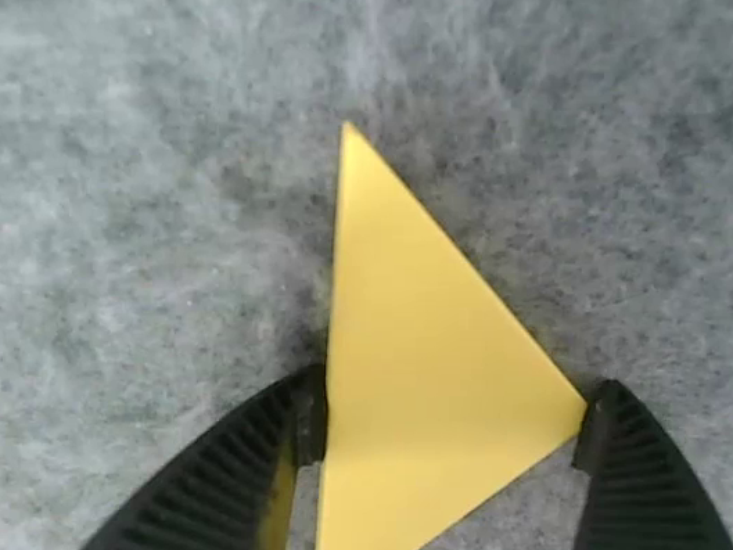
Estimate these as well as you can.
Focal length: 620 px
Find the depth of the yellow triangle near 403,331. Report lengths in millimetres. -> 109 millimetres
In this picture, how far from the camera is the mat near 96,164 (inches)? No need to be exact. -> 4 inches
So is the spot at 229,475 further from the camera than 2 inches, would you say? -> Yes
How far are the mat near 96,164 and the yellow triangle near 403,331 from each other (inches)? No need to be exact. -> 2 inches
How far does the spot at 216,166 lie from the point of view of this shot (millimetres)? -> 106 millimetres
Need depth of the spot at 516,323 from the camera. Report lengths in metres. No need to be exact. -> 0.11 metres
